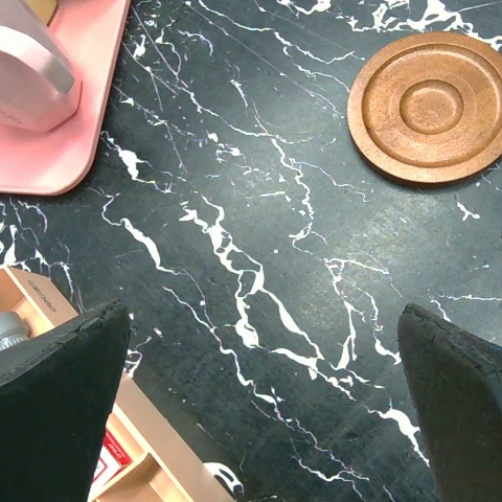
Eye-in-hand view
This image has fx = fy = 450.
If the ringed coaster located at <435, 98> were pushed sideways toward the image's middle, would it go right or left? Left
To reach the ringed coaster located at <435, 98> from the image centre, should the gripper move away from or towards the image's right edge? Towards
